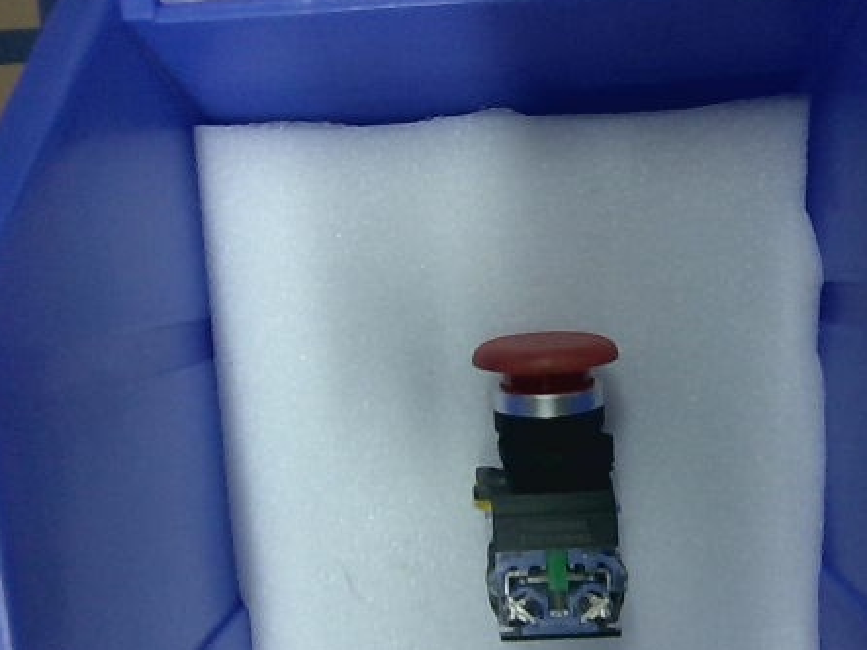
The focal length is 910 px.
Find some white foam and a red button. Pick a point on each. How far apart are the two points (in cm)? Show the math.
White foam: at (337, 337), depth: about 25.6 cm
Red button: at (552, 476), depth: about 23.5 cm
Offset in the image plane: about 7.1 cm
Depth offset = 25.6 - 23.5 = 2.1 cm
Straight-line distance = sqrt(offset in the image plane^2 + depth offset^2) = sqrt(7.1^2 + 2.1^2) = 7.4 cm
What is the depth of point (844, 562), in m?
0.250
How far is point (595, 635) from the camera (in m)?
0.243
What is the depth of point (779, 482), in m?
0.262
